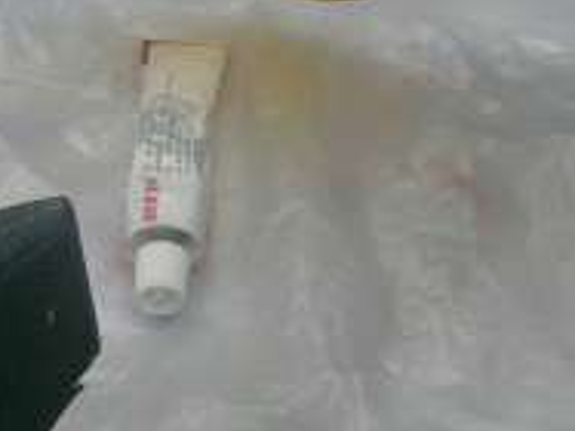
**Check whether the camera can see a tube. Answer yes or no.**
yes

